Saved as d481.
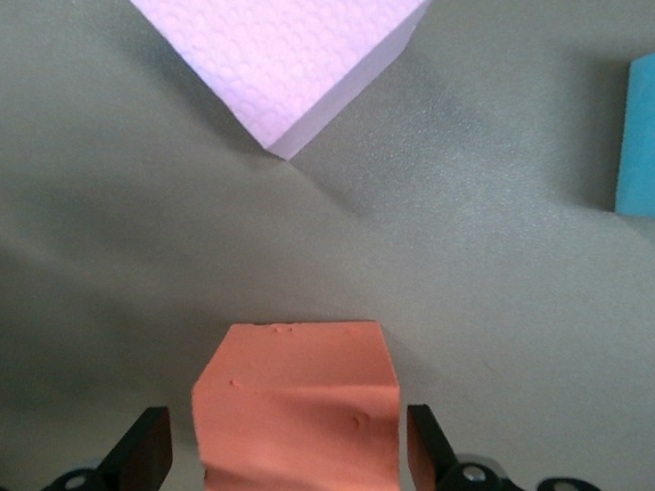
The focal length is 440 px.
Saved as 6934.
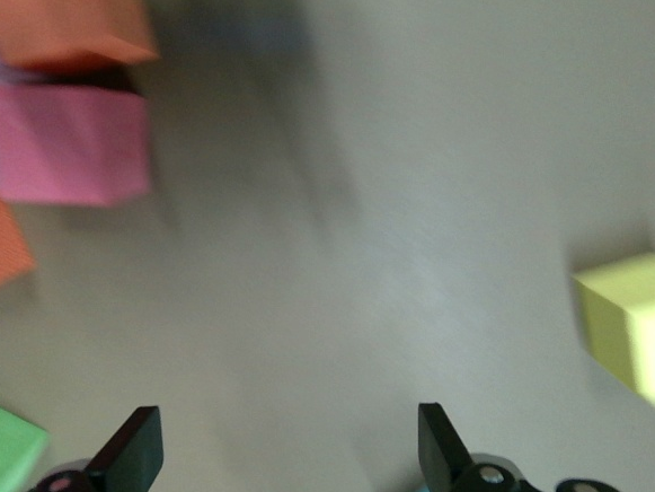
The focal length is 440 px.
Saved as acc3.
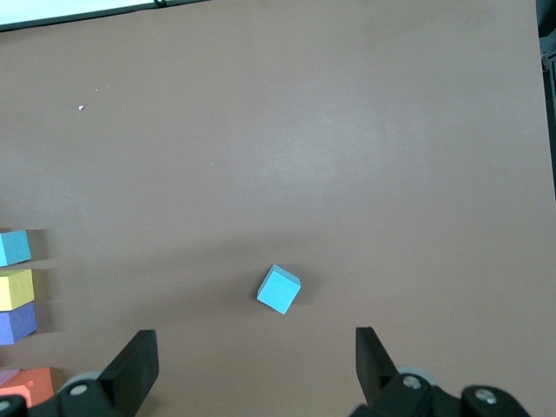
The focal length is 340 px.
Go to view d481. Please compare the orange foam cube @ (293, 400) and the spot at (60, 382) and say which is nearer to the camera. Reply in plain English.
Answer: The nearer one is the orange foam cube @ (293, 400).
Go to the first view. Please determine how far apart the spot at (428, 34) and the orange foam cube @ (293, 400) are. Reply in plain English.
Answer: Somewhere around 13.7 cm.
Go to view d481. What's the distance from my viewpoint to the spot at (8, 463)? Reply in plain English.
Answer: Roughly 18.7 cm from the viewpoint.
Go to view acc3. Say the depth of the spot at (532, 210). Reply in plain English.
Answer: The spot at (532, 210) sits about 66.8 cm away.
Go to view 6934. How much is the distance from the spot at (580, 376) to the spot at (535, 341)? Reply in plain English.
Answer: Straight line: 4.7 cm.
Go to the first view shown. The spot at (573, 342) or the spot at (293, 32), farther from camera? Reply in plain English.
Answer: That would be the spot at (573, 342).
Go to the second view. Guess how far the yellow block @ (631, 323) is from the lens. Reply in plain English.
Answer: 26.3 cm, roughly.
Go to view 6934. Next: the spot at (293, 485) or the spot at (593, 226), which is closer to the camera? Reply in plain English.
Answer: That's the spot at (593, 226).
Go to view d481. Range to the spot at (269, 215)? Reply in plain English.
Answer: Roughly 17.4 cm.
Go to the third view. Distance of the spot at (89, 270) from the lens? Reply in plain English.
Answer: 66.1 cm.
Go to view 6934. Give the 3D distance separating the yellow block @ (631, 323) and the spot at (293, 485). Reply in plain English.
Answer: Approximately 27.2 cm.
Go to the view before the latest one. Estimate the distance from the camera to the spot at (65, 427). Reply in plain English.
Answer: Its depth is about 33.4 cm.
